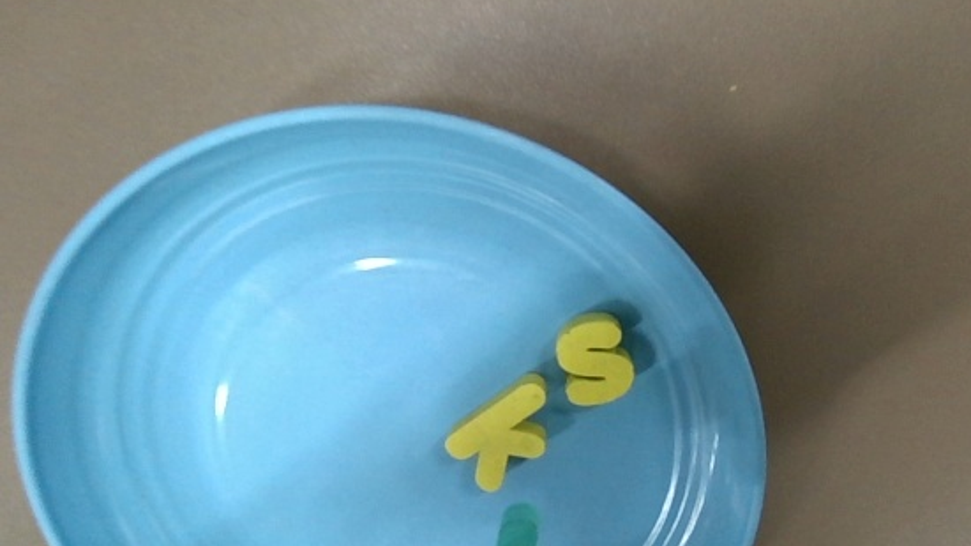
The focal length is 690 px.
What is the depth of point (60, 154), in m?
0.175
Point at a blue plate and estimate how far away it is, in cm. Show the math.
Pixel: (267, 366)
Endpoints: (12, 428), (747, 358)
Apparent size = √((747 − 12)² + (428 − 358)²) = 738 px
Actual size ≈ 18.7 cm
Depth = focal length × actual size / apparent size = 690 × 18.7 / 738 = 17.5 cm
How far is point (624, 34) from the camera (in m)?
0.168
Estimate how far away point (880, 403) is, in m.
0.205
